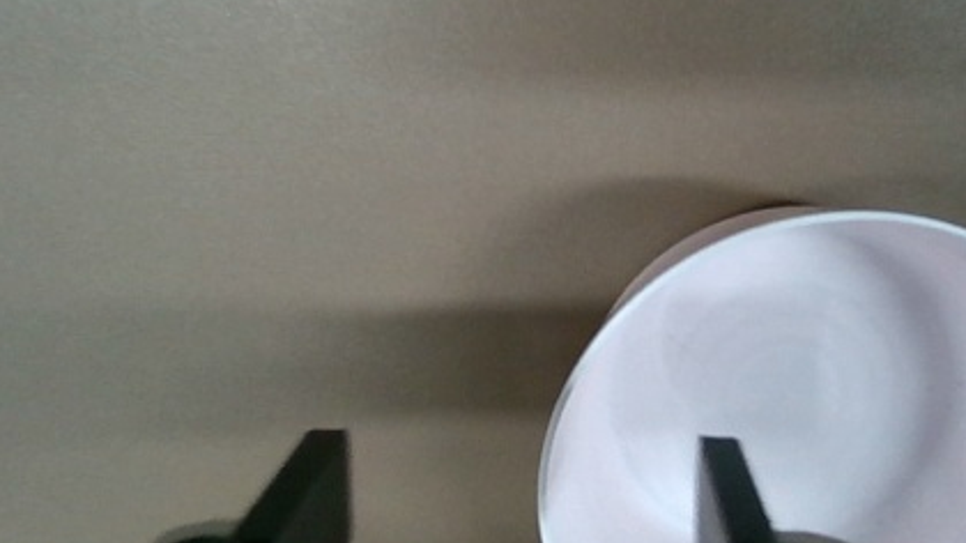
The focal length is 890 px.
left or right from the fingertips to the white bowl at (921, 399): right
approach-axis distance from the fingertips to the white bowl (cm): 5
